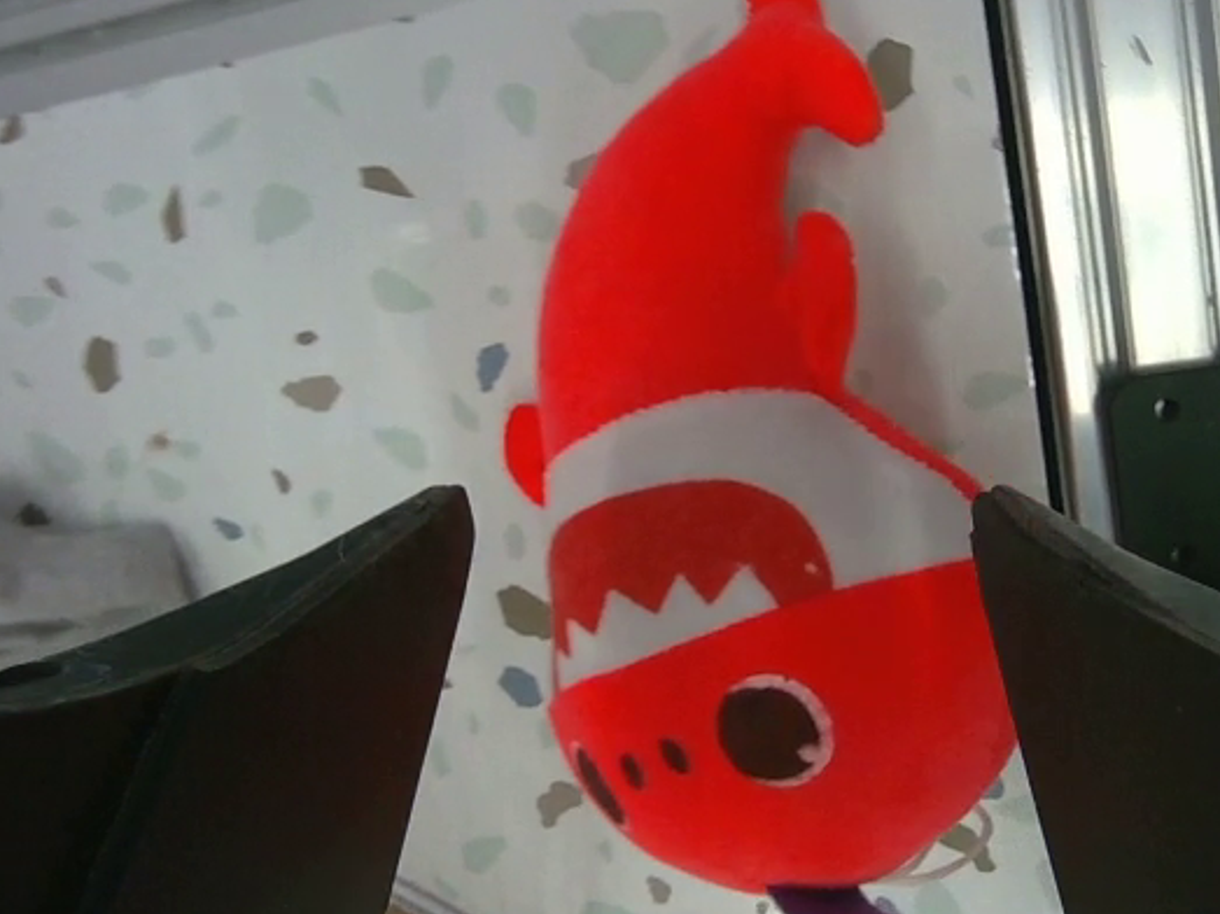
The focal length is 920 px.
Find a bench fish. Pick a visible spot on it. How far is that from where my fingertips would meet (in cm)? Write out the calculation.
Where the fingertips would meet: at (718, 509), depth ≈ 14.9 cm
Bench fish: at (710, 362), depth ≈ 20.1 cm
Ahead = object depth - fingertip depth = 20.1 - 14.9 = 5.2 cm
Right of the fingertips ≈ -0.2 cm
Down from the fingertips ≈ -2.6 cm
Total distance = √(ahead² + right² + down²) = √(5.2² + (-0.2)² + (-2.6)²) = 5.8 cm
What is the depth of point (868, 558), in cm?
18.1
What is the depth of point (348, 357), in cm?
29.4
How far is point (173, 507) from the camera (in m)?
0.313
